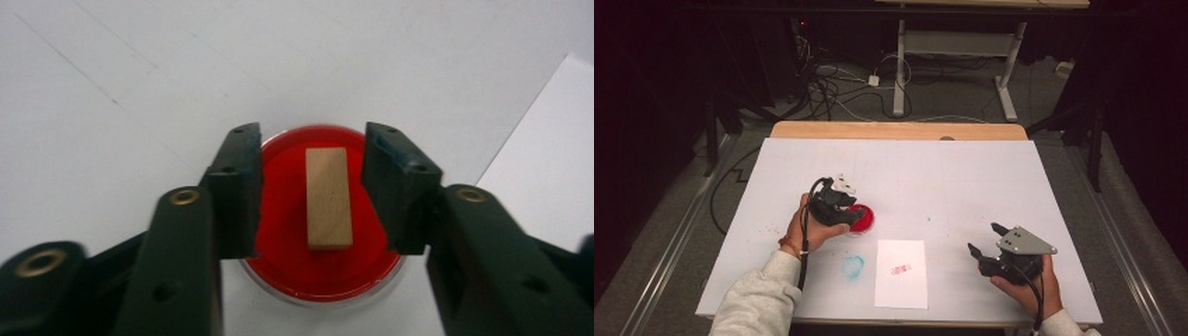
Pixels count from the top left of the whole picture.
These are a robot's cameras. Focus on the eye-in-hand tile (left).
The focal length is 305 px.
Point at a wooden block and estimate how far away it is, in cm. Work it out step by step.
Pixel: (329, 197)
Opposite edges: (327, 147), (330, 249)
Size in pixels = √((330 − 327)² + (249 − 147)²) = 102 px
Real size ≈ 3.4 cm
Depth = focal length × real size ÷ size in pixels = 305 × 3.4 ÷ 102 = 10.2 cm
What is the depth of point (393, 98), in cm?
16.2
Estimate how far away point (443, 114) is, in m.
0.158
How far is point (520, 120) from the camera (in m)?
0.154
